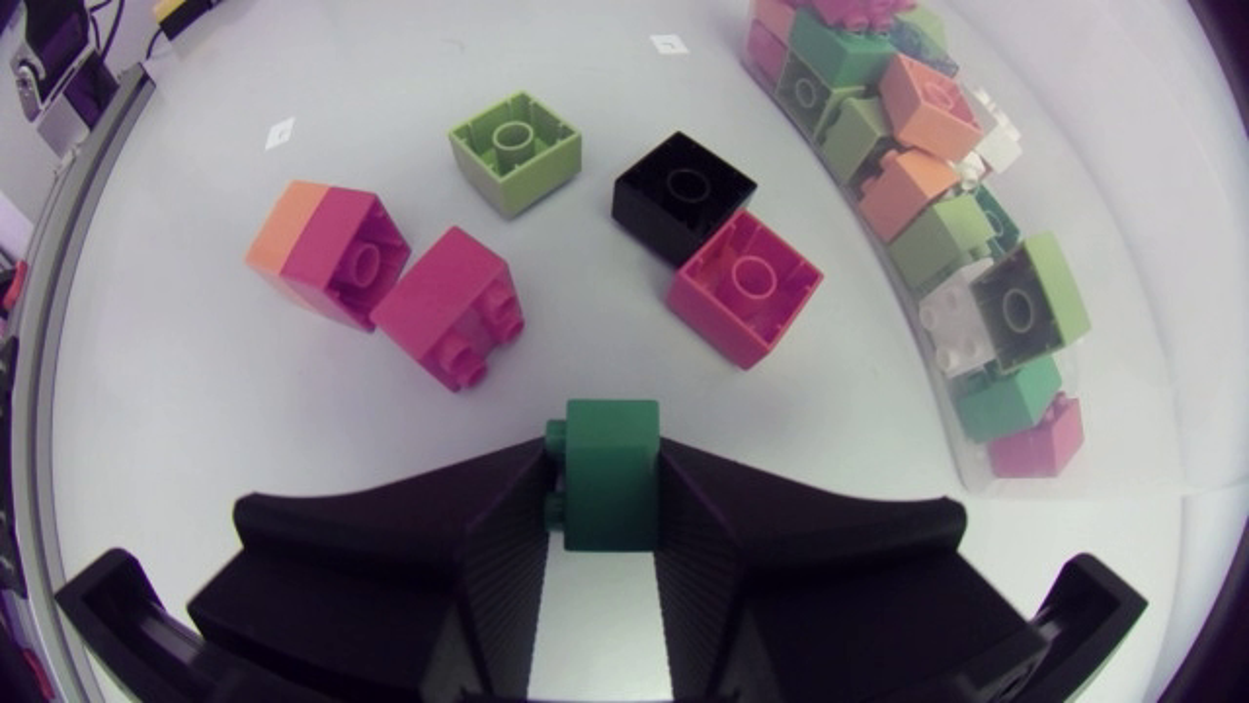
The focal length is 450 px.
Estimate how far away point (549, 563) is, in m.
0.106
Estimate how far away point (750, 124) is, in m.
0.168
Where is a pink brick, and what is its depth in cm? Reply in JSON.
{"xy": [765, 47], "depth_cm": 16.0}
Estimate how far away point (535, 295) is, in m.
0.133
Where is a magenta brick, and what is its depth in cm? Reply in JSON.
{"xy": [449, 315], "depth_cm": 9.7}
